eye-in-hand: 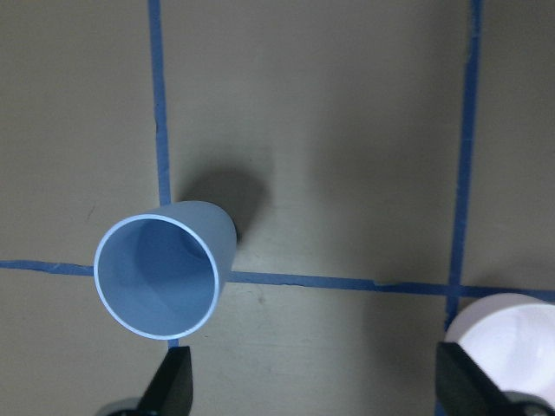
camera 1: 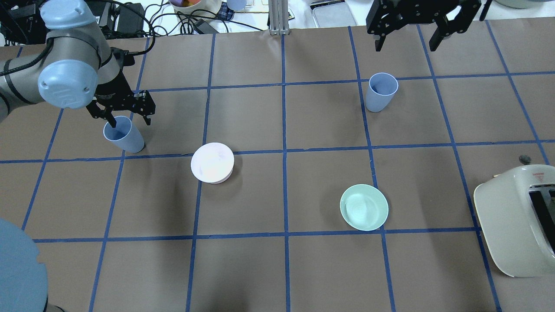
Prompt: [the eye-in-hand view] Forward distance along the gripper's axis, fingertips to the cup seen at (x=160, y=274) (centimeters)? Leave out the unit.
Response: 10.4

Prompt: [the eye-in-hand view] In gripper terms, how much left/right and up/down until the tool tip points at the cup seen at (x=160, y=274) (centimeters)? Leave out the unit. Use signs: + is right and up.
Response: (-9.1, 0.3)

